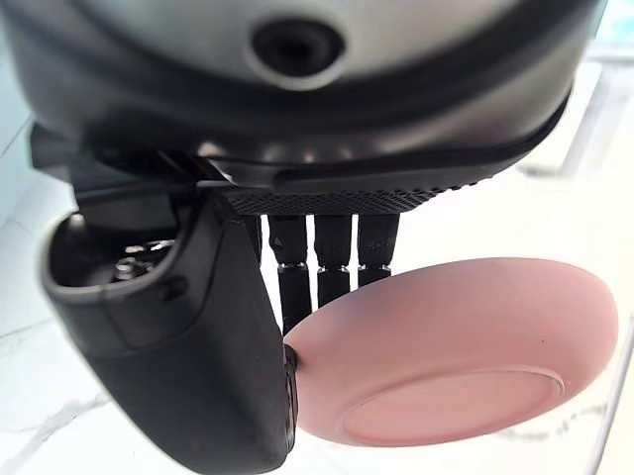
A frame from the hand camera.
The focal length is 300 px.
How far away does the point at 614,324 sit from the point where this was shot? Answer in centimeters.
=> ~13.4 cm.
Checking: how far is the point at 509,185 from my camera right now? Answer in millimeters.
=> ~508 mm.
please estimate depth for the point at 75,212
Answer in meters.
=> ~0.057 m.
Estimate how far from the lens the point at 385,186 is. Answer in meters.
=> ~0.062 m.
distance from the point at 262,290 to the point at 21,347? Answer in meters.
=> ~1.017 m.
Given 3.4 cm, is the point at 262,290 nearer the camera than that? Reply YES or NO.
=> NO.
